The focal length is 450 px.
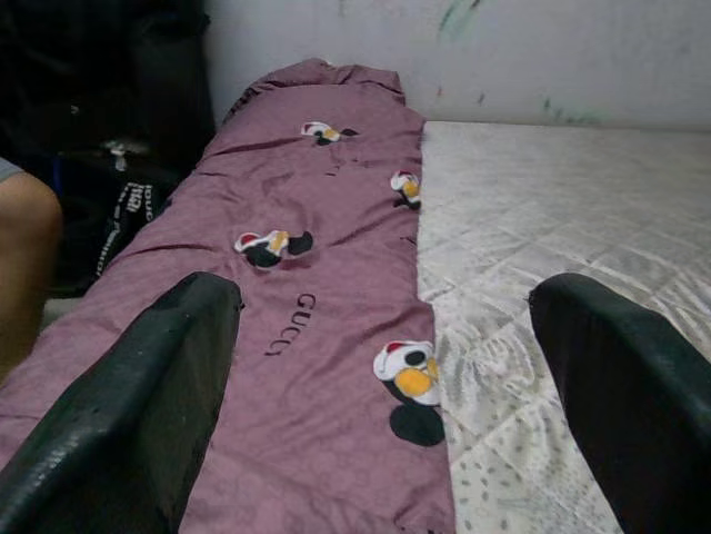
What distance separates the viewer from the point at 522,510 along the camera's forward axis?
1.313 ft

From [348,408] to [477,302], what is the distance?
10.75 inches

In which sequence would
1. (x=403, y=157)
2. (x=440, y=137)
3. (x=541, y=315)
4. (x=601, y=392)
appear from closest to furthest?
1. (x=601, y=392)
2. (x=541, y=315)
3. (x=403, y=157)
4. (x=440, y=137)

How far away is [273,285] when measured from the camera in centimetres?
61.8

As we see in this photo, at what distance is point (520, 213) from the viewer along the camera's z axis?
0.86 meters

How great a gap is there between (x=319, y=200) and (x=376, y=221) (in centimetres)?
12.1

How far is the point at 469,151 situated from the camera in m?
1.12

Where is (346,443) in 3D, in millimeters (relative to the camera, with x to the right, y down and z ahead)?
(-8, 171, 425)

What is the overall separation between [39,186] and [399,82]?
0.90 meters

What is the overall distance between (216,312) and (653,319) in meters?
0.08

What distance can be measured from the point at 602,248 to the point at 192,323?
81.4 centimetres

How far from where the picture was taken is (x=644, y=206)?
2.900ft

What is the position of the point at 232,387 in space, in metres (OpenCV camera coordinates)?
(-0.129, 0.134, 0.479)

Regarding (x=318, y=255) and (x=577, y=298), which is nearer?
(x=577, y=298)

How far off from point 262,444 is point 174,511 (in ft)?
1.25

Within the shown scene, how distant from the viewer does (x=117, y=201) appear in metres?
1.09

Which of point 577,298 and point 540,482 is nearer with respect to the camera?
point 577,298

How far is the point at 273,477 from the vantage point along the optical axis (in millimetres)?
336

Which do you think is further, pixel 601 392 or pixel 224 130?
pixel 224 130

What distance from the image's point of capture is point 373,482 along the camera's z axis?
15.45 inches

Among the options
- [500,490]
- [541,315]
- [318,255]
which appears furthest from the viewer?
[318,255]

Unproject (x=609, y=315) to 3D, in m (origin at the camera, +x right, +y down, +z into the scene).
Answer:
(0.043, 0.009, 0.077)

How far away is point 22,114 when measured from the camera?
104.5 cm
